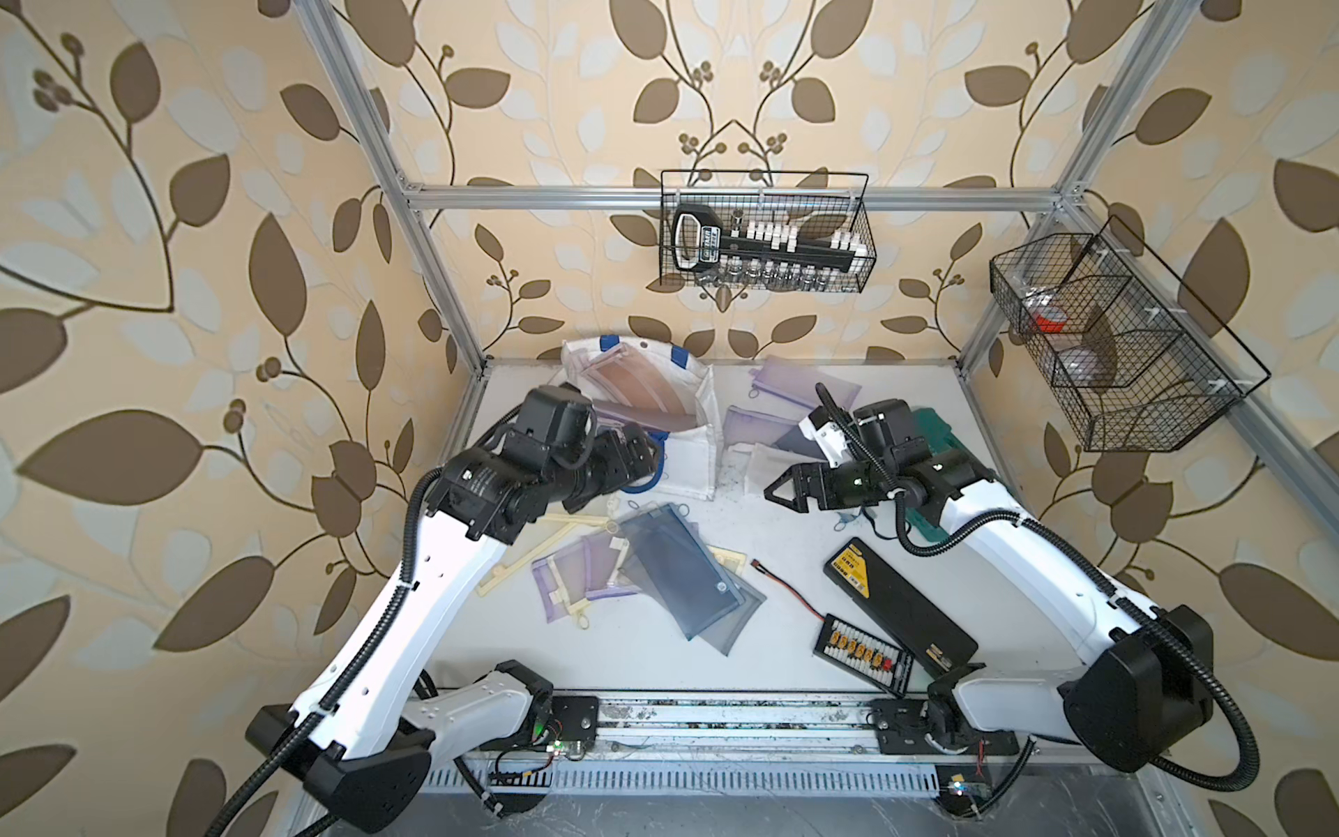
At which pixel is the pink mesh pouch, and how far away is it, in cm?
(620, 365), 96.6 cm
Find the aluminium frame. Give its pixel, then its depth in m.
(1062, 213), 0.928 m
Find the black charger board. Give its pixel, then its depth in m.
(886, 664), 0.795 m
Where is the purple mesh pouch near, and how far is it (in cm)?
(741, 424), 113.5 cm
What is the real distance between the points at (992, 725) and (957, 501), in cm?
29.1
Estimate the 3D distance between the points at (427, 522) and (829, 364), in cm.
101.9
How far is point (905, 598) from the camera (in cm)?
86.7
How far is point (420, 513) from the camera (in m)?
0.436
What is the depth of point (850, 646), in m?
0.809
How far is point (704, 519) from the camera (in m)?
0.979
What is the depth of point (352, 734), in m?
0.368
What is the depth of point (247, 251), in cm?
63.9
